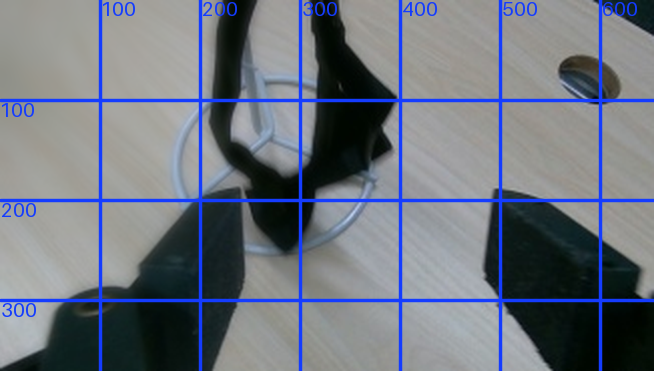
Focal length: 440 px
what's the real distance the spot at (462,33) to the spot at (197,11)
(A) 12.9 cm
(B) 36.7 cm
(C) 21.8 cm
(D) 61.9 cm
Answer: C
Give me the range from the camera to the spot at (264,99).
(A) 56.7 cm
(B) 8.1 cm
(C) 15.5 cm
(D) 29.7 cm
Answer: D
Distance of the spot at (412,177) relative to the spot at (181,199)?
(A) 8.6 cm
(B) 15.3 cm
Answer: B
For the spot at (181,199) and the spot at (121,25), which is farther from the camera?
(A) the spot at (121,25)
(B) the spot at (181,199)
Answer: A
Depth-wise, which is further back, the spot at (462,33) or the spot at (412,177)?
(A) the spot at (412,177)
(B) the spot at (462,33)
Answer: B
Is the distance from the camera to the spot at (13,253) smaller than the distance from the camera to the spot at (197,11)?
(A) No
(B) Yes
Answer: B
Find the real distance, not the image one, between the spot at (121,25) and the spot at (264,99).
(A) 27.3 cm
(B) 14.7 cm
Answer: B
